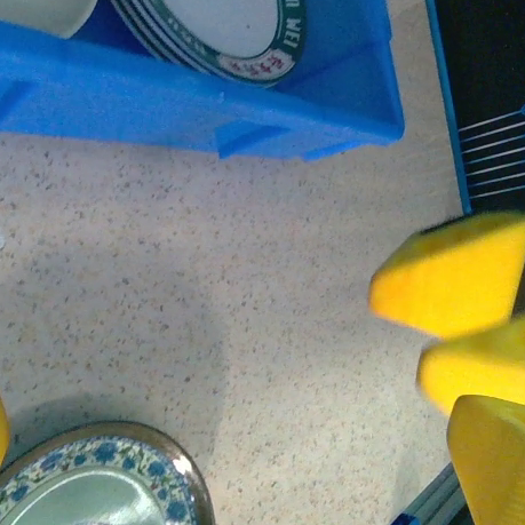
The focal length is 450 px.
the plate located at x=103, y=475 offset left or right (meters; use signs: + is right): -0.063
fingertips to the plate located at x=103, y=475 along approach axis (meters): 0.084
